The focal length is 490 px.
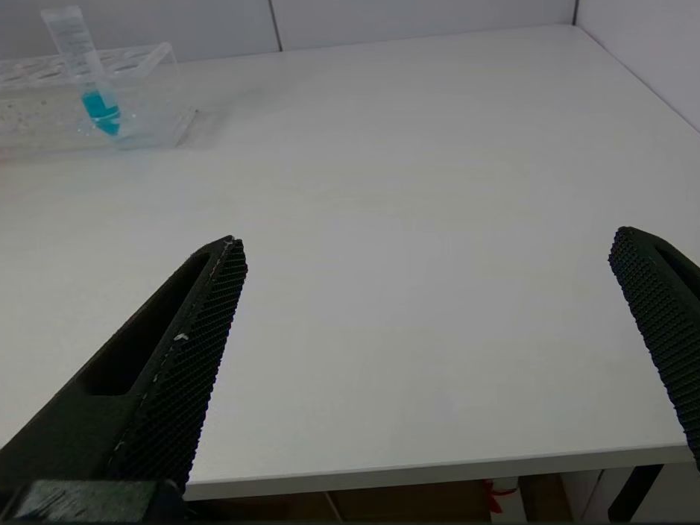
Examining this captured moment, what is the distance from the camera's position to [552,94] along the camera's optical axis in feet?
1.764

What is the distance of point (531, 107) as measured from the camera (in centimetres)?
52.1

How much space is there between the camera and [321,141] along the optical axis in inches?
20.05

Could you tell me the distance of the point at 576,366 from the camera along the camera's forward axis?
0.879 ft

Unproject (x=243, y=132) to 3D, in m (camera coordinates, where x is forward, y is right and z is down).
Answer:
(0.548, -0.116, -0.143)

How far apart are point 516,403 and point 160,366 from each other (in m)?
0.218

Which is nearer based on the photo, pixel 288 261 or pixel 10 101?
pixel 288 261

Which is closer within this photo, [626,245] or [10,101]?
[626,245]

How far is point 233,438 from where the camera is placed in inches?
10.43

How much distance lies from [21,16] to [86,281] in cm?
58.1

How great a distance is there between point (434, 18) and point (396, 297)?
0.560 meters

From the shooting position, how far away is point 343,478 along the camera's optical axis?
0.246 metres

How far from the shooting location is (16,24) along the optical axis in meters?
0.747

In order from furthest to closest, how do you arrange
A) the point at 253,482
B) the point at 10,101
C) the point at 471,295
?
the point at 10,101, the point at 471,295, the point at 253,482

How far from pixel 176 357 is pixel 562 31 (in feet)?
2.552

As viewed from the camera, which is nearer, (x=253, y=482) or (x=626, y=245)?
(x=626, y=245)

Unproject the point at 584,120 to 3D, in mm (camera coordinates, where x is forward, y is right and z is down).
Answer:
(485, 243, -147)

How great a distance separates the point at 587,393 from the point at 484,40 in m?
0.591

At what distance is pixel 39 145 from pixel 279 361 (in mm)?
423

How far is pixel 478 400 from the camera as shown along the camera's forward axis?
0.855ft

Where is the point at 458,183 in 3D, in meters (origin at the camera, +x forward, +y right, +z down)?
(0.422, 0.096, -0.069)

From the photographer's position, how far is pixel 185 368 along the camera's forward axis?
0.092 m

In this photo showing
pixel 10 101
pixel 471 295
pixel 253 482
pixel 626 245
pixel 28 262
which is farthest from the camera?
pixel 10 101
